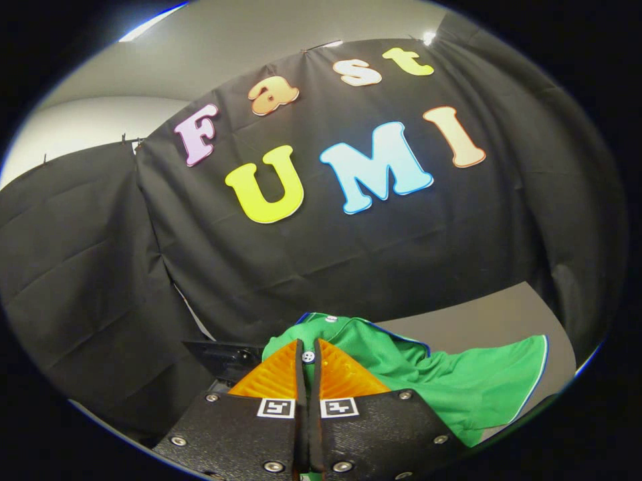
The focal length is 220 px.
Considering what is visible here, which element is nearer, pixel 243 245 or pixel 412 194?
pixel 412 194

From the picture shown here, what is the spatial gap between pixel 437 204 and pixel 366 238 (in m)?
0.32

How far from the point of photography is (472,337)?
0.713 feet

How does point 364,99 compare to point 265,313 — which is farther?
point 265,313

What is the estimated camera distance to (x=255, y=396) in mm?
69

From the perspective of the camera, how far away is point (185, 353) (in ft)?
2.50

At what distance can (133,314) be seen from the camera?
2.092 ft

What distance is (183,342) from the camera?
478mm

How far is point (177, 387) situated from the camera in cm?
62.5

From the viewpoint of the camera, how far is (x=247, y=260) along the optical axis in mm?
906

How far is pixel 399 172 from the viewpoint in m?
0.74

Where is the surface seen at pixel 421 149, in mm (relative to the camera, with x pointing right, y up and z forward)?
(380, 394, 699)

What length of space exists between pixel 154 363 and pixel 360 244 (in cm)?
111.2

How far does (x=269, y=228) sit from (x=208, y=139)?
1.927 feet

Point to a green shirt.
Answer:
(455, 381)

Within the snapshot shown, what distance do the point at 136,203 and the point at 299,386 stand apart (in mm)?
1221

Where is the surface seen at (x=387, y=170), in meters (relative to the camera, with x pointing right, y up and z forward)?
(0.248, 0.299, 0.753)

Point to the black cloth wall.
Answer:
[99, 281]
